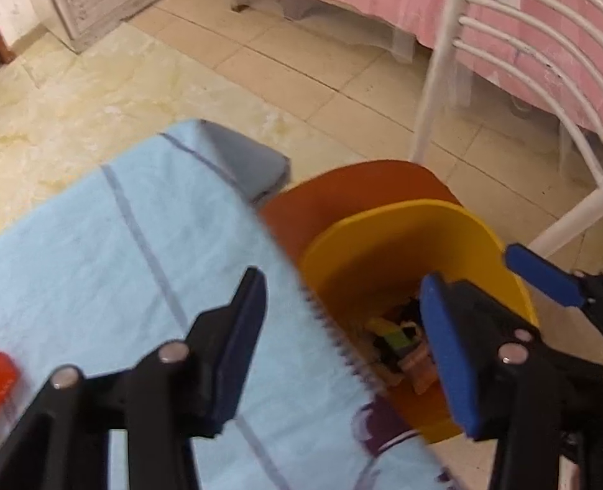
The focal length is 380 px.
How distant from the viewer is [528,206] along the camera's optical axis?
3.486 ft

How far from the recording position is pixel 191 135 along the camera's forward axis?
0.286 m

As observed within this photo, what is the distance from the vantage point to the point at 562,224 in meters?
0.410

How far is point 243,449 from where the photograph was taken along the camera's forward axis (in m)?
0.194

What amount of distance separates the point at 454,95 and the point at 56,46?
208.6cm

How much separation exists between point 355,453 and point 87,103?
5.559ft

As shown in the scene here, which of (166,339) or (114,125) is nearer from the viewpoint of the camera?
(166,339)

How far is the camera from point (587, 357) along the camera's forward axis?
821 millimetres

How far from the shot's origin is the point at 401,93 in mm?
1286

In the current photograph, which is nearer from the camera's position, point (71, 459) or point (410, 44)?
point (71, 459)

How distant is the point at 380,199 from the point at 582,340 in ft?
2.537

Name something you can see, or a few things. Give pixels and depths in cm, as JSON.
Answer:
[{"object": "yellow bin", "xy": [399, 245], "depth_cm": 43.1}, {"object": "orange chair seat", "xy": [337, 186], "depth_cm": 65.1}, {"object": "light blue tablecloth", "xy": [101, 270], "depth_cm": 24.6}]

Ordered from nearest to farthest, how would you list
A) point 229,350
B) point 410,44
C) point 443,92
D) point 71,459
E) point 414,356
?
point 71,459 < point 229,350 < point 414,356 < point 443,92 < point 410,44

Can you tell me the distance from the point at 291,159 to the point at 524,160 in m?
0.800

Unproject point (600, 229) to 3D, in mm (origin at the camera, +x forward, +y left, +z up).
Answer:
(983, -973, 17)

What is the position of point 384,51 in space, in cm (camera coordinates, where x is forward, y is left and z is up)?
(139.2, -32.9, 78.1)

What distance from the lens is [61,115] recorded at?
138.7 centimetres

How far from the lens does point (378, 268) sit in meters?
0.467
